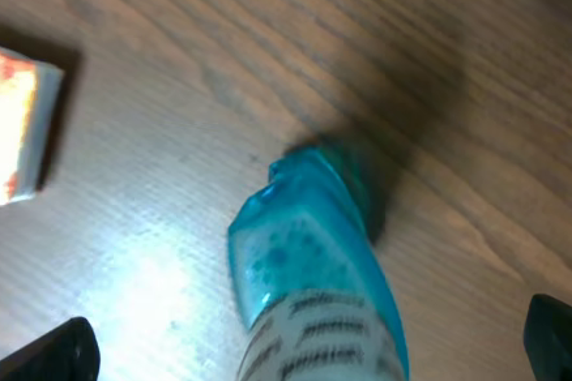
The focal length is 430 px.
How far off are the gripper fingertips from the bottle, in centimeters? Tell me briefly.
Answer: It measures 2.9 cm.
